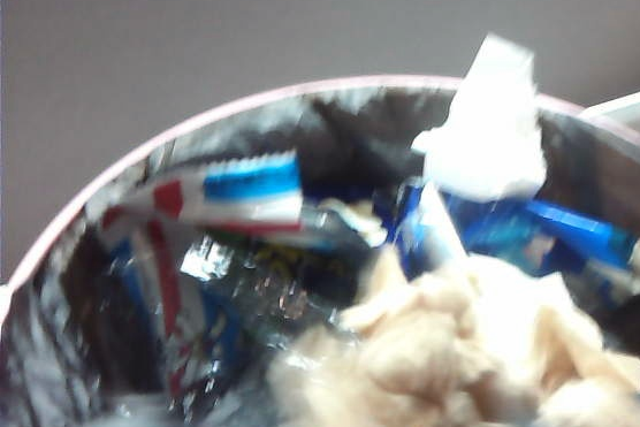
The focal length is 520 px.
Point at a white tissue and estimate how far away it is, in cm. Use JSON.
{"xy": [489, 129], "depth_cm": 23.5}
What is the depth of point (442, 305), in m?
0.15
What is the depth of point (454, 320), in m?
0.15
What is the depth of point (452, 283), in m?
0.16
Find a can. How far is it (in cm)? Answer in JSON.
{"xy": [230, 112], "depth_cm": 23.0}
